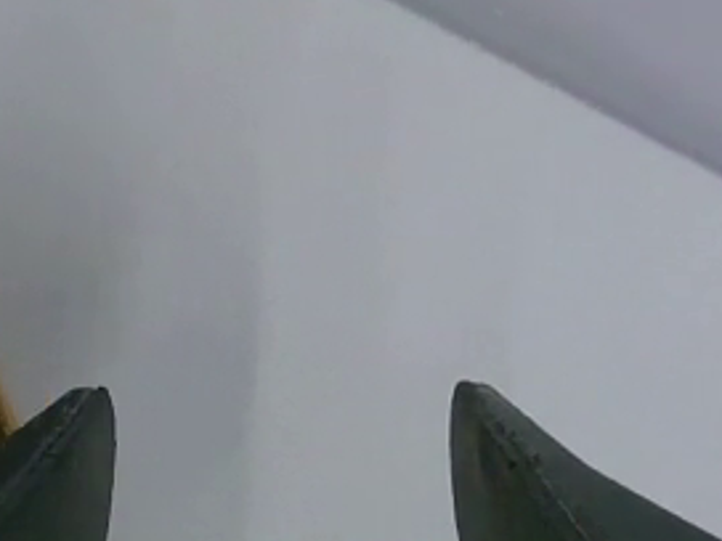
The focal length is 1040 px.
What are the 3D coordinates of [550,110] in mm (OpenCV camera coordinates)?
(51, -44, 288)

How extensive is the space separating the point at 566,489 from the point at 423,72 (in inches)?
6.48

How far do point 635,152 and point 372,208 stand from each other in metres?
0.11

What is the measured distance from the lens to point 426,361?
241 mm

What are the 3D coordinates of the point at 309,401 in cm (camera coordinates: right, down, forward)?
(-1.1, 2.7, 21.5)

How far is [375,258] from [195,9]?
0.07 metres

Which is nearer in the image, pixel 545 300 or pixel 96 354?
pixel 96 354

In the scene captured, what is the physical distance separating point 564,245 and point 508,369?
1.69 inches

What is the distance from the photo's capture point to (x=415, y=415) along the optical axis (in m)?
0.24

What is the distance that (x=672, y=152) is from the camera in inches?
13.10

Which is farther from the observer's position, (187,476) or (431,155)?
(431,155)

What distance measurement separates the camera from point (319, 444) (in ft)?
0.71

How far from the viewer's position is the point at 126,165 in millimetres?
192

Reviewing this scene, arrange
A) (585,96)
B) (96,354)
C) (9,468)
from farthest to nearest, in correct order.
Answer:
(585,96) → (96,354) → (9,468)

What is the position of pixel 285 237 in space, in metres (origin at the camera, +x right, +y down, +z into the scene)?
(-0.016, -0.007, 0.216)

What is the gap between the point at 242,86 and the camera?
8.42 inches

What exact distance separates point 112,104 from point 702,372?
210mm

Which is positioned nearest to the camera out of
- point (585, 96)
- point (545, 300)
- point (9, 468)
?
point (9, 468)

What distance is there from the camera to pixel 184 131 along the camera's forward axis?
0.20 m

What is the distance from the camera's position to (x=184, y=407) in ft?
0.64

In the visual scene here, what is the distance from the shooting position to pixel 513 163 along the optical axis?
273 mm

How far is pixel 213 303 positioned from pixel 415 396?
0.06m
